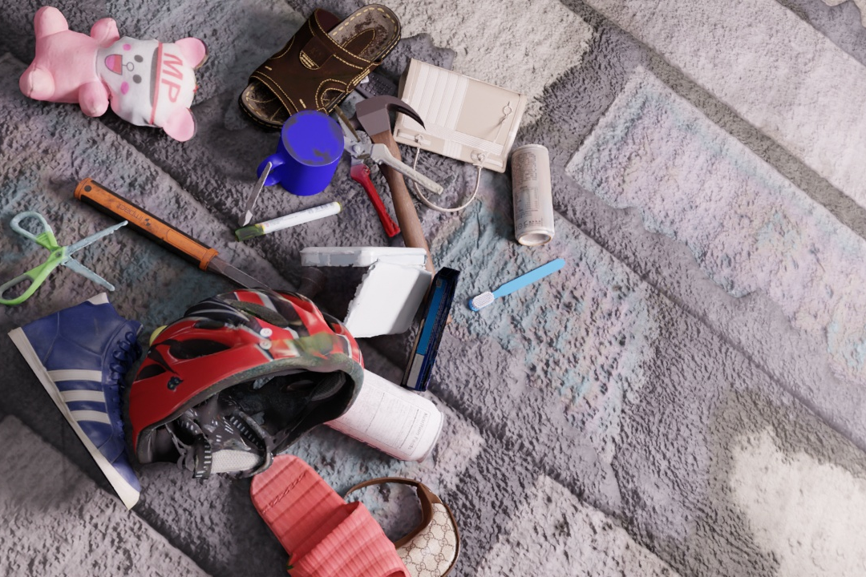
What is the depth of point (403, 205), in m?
0.96
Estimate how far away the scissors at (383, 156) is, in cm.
96.7
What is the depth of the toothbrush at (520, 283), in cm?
100.6
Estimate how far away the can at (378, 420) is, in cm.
86.6
